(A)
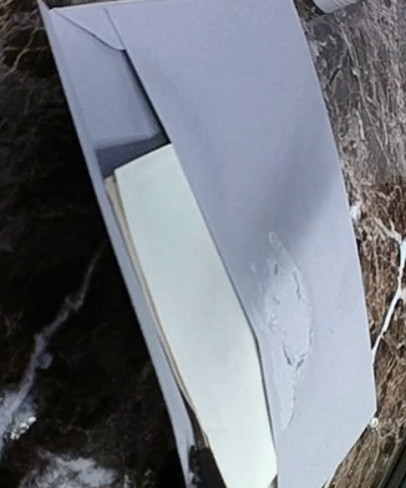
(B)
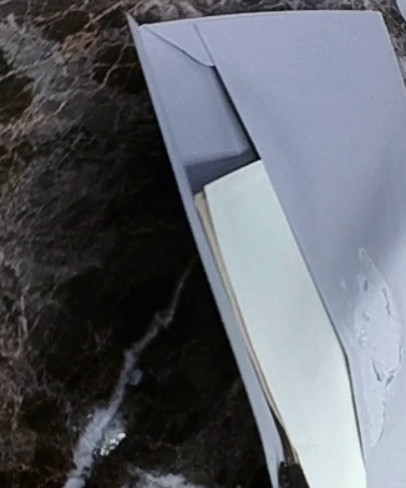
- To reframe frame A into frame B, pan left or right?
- left
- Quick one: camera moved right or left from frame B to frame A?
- right
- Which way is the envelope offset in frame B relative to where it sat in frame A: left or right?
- right
